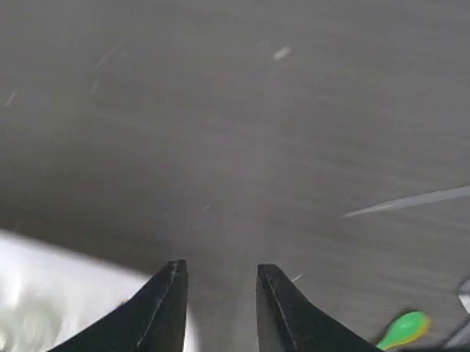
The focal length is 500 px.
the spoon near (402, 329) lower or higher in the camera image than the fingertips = lower
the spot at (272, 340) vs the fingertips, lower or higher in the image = lower
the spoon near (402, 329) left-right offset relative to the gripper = right 15.2 centimetres
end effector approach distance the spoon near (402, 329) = 11.5 centimetres
